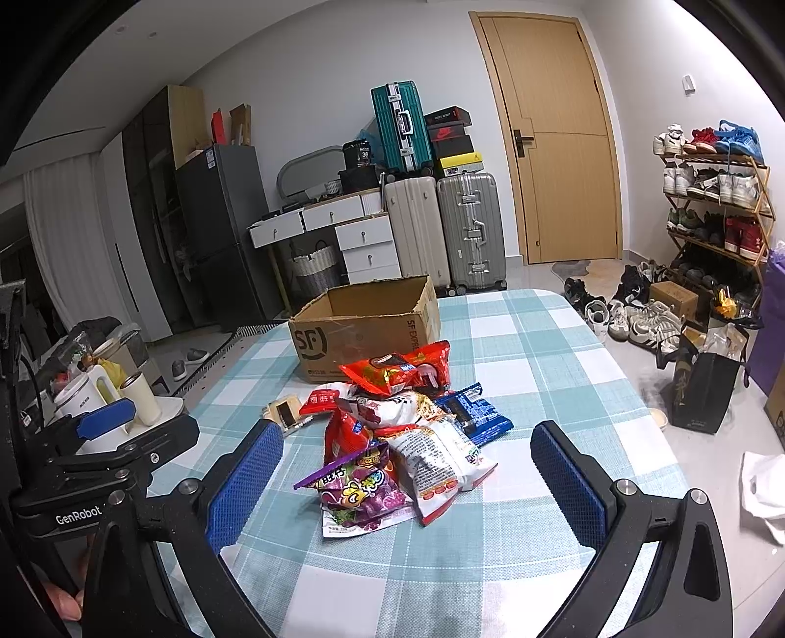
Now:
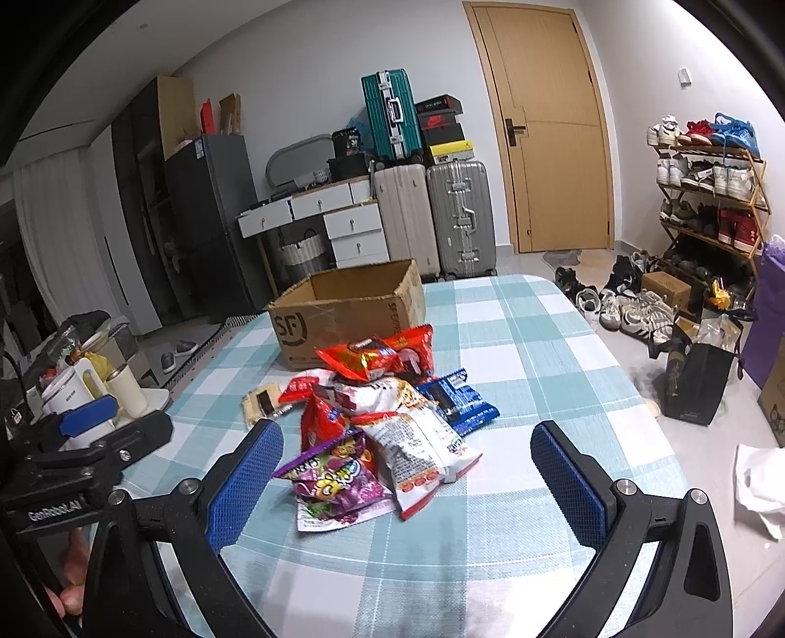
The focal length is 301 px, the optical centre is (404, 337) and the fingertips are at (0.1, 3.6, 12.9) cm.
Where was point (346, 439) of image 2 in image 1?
[371, 450]
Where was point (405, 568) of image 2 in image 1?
[424, 570]
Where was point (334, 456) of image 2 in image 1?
[360, 466]
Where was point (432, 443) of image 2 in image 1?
[452, 453]
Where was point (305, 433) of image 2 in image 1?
[329, 444]
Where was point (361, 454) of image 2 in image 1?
[385, 464]
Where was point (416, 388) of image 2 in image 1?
[434, 402]
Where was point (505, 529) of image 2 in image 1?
[518, 533]
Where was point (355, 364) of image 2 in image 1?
[377, 379]
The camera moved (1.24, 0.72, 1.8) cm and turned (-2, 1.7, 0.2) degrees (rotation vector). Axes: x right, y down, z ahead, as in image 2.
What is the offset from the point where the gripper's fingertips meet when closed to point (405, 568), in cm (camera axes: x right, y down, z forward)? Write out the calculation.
Match in image 1: (424, 570)
Lens distortion: too large to triangulate
Depth by eye ≈ 19.3 cm
Right of the camera ≈ 0.0 cm
Down from the camera ≈ 18.9 cm
Offset = (right, down, depth) − fingertips = (0.0, 18.9, 19.3) − (0.1, 3.6, 12.9) = (-0.1, 15.3, 6.4) cm
Would the fingertips close on that exact spot? no
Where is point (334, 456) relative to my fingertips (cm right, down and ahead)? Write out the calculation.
Match in image 1: (360, 466)
Lens distortion: too large to triangulate
Depth by eye ≈ 24.3 cm
Right of the camera ≈ -6.2 cm
Down from the camera ≈ 10.4 cm
Offset = (right, down, depth) − fingertips = (-6.2, 10.4, 24.3) − (0.1, 3.6, 12.9) = (-6.3, 6.8, 11.4) cm
Would the fingertips close on that exact spot? no
